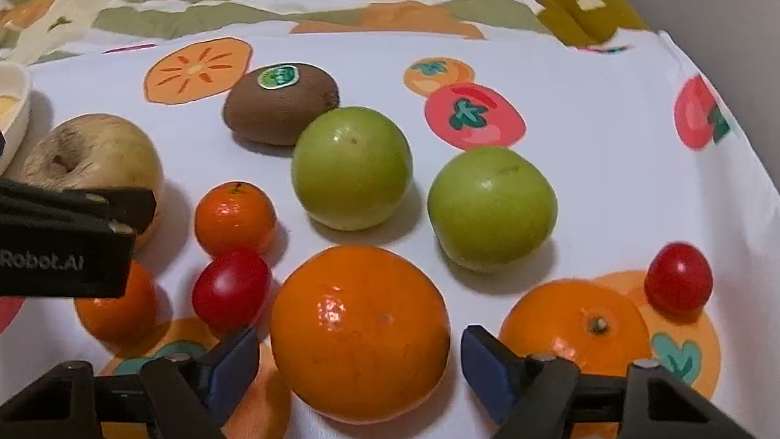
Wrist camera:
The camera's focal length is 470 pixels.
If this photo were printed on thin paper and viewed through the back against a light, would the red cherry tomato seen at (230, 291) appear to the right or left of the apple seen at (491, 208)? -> right
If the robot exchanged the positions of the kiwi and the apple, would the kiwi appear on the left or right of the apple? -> right
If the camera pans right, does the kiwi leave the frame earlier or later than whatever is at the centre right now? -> earlier
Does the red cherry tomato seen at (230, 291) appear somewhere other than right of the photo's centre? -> yes
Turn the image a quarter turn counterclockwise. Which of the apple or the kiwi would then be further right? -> the apple
